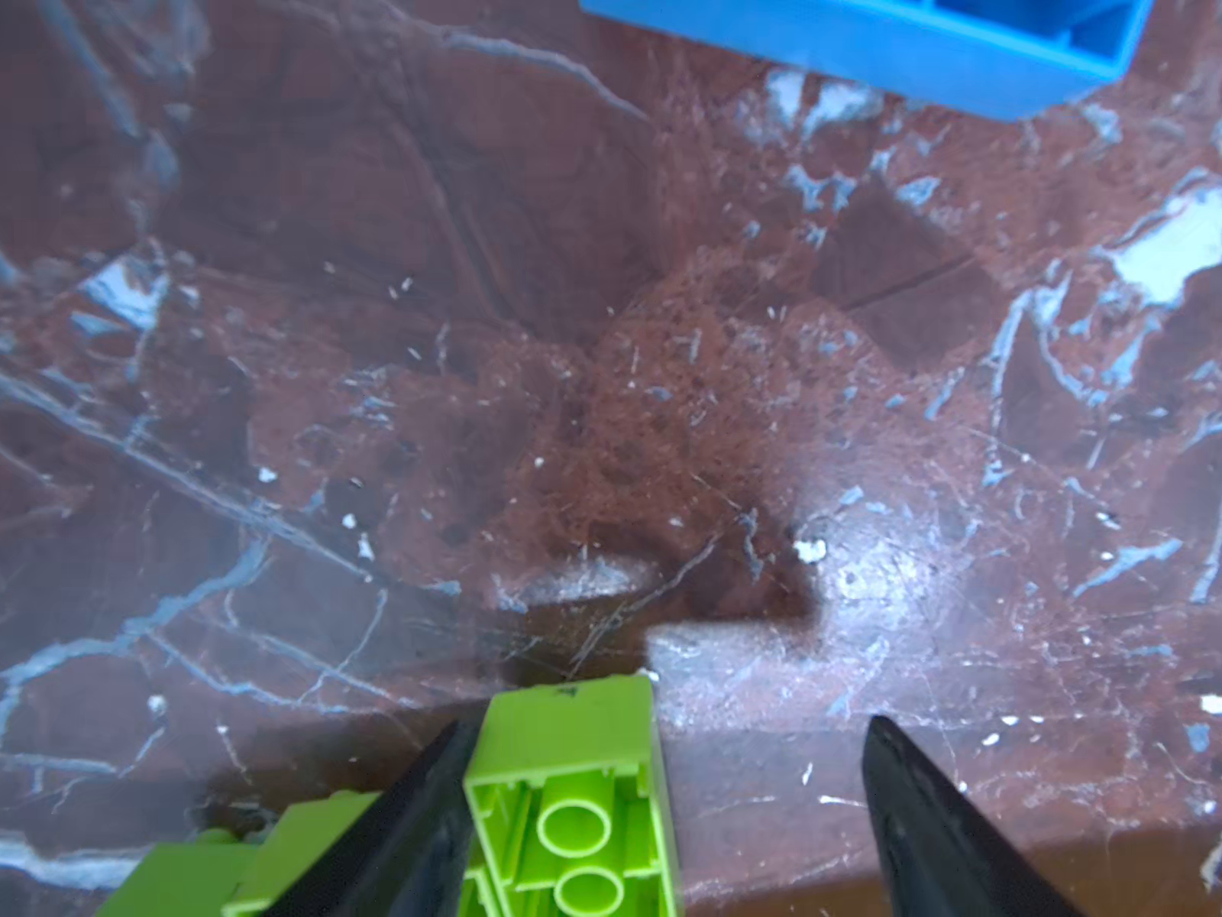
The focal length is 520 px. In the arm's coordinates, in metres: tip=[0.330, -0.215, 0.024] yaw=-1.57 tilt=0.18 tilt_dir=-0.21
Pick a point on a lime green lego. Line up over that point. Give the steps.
Lime green lego: at (562, 781)
Where the gripper would land: (665, 754)
Error right in the picture ≈ -0.018 m
Error up in the picture ≈ -0.001 m
Picture right, in the arm's axes = (cos(yaw), sin(yaw)) = (cos(-1.57), sin(-1.57)) = (0.001, -1.000)
Picture up, in the arm's axes = (-sin(yaw), cos(yaw)) = (1.000, 0.001)
Move = error right × picture right + error up × picture up = -0.018 × (0.001, -1.000) + (-0.001) × (1.000, 0.001) = (-0.001, 0.018) m
Target = tip + move = (0.330, -0.215) + (-0.001, 0.018) = (0.329, -0.197) m
Length of the move = √((-0.001)² + 0.018²) = 0.018 m
Lined up already (within 0.02 m)? 0.018 < 0.02, so yes
